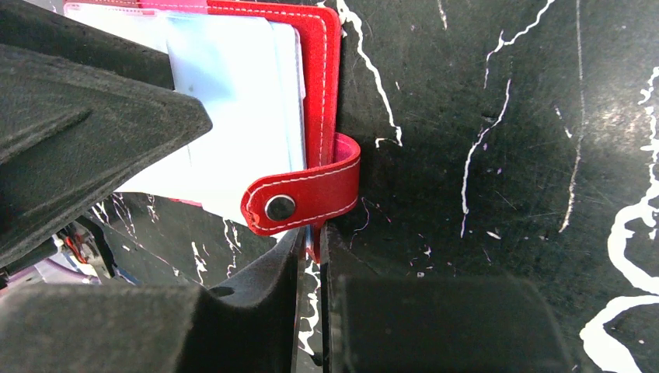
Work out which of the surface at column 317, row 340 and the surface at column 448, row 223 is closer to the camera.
The surface at column 448, row 223

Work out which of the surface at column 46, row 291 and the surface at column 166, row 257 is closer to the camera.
The surface at column 46, row 291

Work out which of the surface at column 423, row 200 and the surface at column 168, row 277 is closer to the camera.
The surface at column 423, row 200

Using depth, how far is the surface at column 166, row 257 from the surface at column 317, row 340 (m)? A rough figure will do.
0.14 metres

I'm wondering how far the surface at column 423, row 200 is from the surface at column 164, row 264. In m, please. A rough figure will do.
0.24 metres

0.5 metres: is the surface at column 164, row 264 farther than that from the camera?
No

